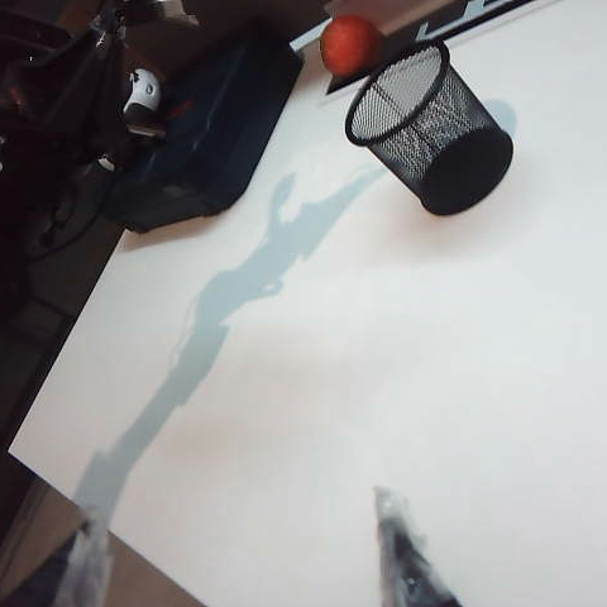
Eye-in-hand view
- which way to nudge the arm for the black basket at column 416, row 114, left or right
(A) right
(B) left
- (A) right
- Give the along-axis distance from the fingertip plane to the black basket.
(A) 0.057 m
(B) 0.103 m
(C) 0.187 m
(D) 0.337 m
- (D) 0.337 m
